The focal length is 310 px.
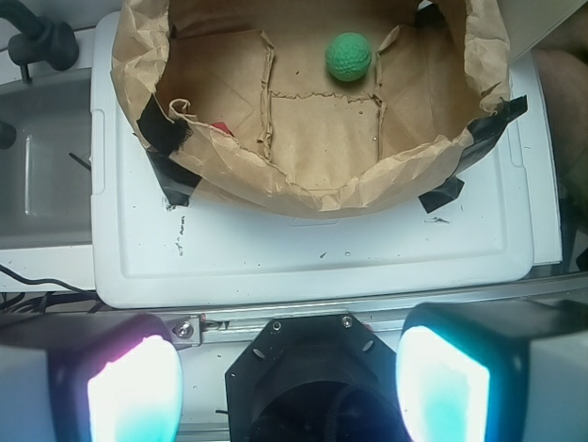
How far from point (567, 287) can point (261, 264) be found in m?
0.302

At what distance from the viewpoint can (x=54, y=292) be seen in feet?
0.941

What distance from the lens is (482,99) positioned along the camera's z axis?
188 mm

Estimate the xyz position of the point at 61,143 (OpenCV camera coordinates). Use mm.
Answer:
(-289, -97, 357)

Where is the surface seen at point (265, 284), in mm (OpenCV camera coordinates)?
(-25, 57, 280)

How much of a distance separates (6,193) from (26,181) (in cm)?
2.8

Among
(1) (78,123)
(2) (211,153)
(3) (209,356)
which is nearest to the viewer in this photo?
(2) (211,153)

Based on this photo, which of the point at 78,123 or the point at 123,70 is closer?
the point at 123,70

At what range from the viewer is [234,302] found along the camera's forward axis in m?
0.278

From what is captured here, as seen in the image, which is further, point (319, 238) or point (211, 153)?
point (319, 238)

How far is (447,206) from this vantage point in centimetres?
29.1

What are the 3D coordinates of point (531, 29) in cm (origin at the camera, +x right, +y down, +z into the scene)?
(21.3, -17.0, 25.8)

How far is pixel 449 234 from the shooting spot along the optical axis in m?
0.290

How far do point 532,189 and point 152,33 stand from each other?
34.9 cm

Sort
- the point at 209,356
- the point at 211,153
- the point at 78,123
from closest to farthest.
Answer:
the point at 211,153
the point at 209,356
the point at 78,123

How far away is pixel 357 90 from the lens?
0.965 feet

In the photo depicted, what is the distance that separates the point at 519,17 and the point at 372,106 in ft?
0.529

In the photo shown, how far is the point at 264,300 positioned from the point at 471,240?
19.9cm

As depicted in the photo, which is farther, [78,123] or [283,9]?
[78,123]

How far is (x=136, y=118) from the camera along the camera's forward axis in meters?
0.169

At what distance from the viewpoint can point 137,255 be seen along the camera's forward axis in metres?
0.278

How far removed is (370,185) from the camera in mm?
162

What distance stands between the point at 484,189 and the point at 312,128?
0.564 feet
